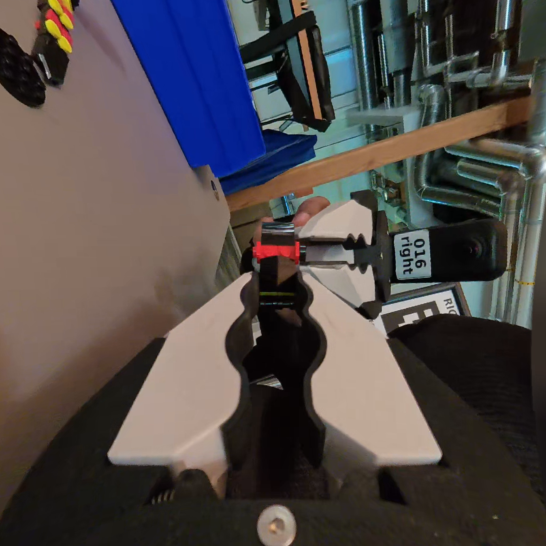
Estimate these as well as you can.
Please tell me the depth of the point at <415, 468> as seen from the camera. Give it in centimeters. The point at <415, 468> sits about 5.8 centimeters away.
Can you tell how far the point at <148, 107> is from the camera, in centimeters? 35.5 centimeters from the camera.
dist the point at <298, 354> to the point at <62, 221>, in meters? It's about 0.295 meters.
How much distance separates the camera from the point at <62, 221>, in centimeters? Close to 16.8 centimeters.
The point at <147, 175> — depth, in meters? Close to 0.296 meters.
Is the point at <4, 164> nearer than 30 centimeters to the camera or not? yes
